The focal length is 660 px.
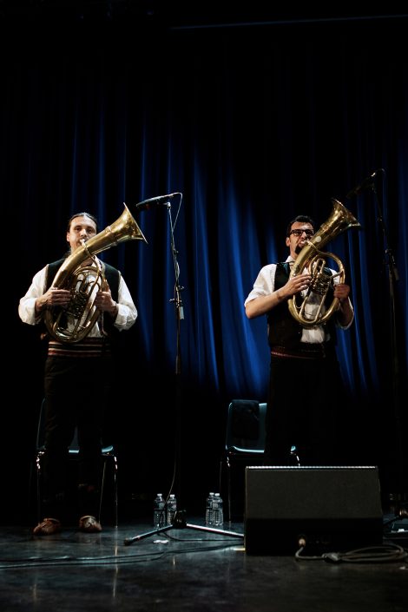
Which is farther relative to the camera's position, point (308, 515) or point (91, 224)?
point (91, 224)

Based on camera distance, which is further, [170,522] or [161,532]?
[170,522]

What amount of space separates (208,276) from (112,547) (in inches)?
102

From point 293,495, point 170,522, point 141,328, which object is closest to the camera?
point 293,495

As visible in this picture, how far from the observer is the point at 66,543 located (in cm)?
361

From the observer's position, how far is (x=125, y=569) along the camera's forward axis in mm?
2908

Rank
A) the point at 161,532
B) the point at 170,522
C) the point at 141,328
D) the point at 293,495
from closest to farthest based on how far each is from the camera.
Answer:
the point at 293,495 < the point at 161,532 < the point at 170,522 < the point at 141,328

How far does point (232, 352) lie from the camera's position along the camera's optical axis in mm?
5414

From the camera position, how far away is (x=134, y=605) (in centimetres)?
230

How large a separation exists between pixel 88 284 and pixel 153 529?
1.61 m

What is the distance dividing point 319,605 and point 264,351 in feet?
10.7

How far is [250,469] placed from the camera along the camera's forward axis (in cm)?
302

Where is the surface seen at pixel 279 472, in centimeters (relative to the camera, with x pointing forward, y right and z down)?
(303, 35, 77)

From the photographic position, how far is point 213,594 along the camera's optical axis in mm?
2467

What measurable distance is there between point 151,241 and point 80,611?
12.1 feet

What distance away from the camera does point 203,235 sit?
5574mm

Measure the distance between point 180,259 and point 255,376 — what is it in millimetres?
1163

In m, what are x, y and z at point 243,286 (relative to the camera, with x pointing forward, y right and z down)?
(5.57, 0.33, -0.16)

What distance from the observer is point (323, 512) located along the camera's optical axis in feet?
9.99

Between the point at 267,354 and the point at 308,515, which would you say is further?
the point at 267,354

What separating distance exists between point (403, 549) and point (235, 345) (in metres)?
2.60

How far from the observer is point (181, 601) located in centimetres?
236

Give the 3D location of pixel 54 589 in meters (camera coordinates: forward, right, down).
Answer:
(2.52, -0.57, 1.09)
